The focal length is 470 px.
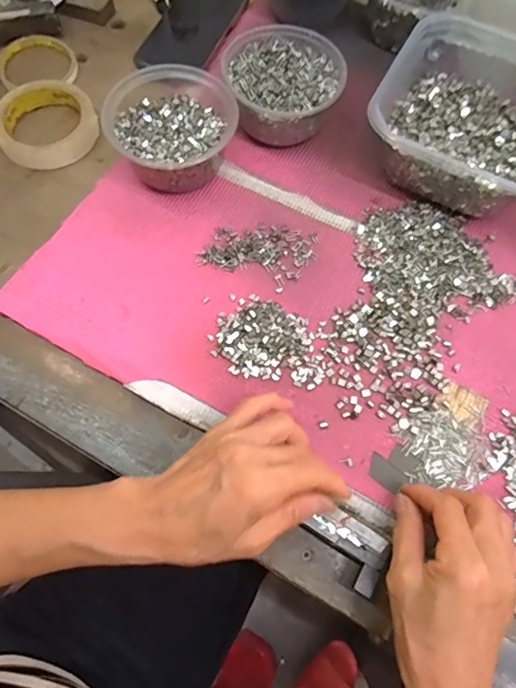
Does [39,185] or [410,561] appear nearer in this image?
[410,561]

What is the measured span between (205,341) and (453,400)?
208 mm

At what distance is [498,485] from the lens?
36.1 centimetres

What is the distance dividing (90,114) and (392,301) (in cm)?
34.6

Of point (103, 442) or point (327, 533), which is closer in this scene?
point (327, 533)

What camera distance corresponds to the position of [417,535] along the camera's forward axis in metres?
0.308

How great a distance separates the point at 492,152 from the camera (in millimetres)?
469

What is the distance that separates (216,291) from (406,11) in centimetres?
37.0

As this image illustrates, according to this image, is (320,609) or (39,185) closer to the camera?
(39,185)

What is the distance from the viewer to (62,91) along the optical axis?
0.492 meters

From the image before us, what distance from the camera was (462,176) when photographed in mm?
403

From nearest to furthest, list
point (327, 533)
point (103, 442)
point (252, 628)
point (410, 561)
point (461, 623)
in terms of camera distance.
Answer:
1. point (461, 623)
2. point (410, 561)
3. point (327, 533)
4. point (103, 442)
5. point (252, 628)

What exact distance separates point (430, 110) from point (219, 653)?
2.051 ft

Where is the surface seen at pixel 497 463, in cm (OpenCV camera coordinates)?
(18.4, 9.2, 36.5)

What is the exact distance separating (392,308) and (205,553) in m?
0.249

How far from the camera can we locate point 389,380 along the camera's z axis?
388 mm

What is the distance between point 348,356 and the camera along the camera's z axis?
0.395 meters

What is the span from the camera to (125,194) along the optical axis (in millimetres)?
447

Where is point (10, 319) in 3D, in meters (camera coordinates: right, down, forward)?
(-0.210, -0.021, 0.402)

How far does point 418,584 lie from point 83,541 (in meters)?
0.201

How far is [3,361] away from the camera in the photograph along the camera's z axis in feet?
1.296

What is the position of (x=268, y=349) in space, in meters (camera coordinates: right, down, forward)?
(0.009, 0.005, 0.393)

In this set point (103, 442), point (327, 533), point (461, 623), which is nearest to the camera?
point (461, 623)
